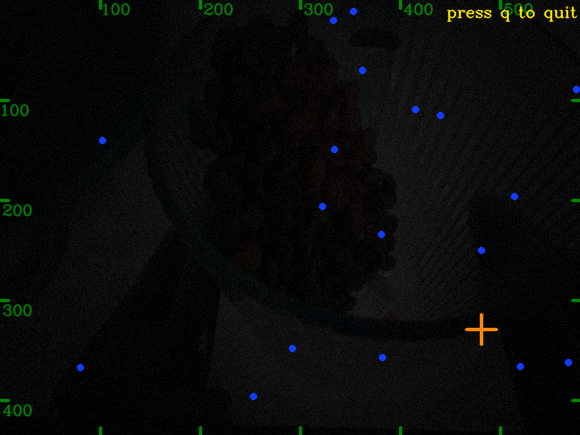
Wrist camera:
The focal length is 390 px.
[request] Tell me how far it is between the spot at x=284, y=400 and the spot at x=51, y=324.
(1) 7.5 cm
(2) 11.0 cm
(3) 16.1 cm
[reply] 3
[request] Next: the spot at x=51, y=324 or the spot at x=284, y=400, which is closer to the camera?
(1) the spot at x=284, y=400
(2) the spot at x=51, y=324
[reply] 2
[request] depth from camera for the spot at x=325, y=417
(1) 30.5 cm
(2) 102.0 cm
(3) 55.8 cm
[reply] 1
